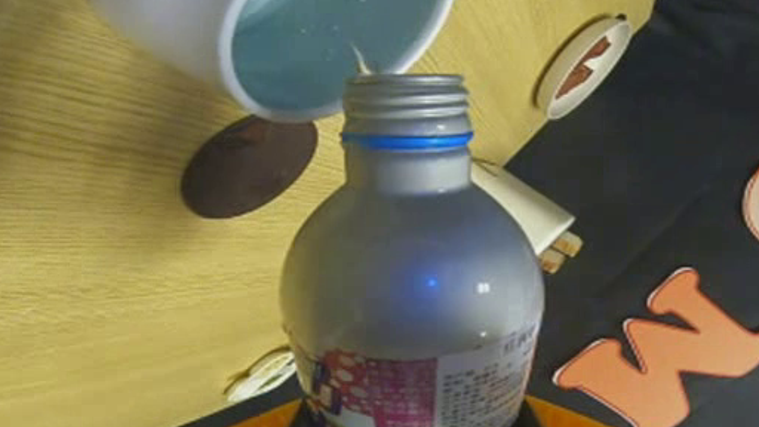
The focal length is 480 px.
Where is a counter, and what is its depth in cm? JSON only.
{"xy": [34, 200], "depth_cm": 17.2}
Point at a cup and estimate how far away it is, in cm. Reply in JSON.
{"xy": [272, 0], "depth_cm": 15.5}
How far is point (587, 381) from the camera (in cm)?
70.1
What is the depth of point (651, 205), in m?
0.706
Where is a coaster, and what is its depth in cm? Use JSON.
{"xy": [246, 166], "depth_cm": 28.2}
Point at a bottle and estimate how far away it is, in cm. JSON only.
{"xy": [414, 304], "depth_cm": 9.8}
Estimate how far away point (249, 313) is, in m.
0.406
